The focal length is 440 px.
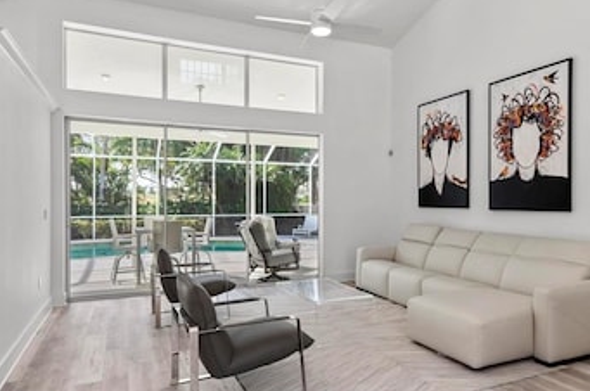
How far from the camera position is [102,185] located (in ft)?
19.6

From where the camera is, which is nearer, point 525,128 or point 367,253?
point 525,128

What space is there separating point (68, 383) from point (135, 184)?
3.18 m

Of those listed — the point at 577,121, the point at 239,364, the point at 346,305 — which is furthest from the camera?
the point at 346,305

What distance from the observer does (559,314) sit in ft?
10.9

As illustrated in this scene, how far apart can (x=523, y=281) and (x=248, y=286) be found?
12.0ft

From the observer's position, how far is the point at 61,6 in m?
5.64

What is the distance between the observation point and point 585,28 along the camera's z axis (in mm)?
4133

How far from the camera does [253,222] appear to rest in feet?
21.2

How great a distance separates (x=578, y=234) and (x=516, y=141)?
1228 millimetres

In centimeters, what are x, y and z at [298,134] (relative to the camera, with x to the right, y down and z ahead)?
(8, -95, 686)

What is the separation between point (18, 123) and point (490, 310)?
422 centimetres

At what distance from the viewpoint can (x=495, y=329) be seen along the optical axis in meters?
3.30

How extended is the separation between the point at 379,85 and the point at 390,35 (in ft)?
2.65

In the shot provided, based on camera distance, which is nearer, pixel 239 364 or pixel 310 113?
pixel 239 364

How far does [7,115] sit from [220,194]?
124 inches

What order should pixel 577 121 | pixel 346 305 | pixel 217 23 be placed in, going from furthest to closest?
1. pixel 217 23
2. pixel 346 305
3. pixel 577 121

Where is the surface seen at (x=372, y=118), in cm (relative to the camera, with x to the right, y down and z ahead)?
(132, -128, 730)

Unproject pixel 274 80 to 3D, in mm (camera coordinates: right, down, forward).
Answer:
(-286, -1752, 6796)

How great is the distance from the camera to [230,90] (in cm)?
652

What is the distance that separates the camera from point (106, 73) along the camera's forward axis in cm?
597

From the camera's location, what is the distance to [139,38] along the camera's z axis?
608 centimetres
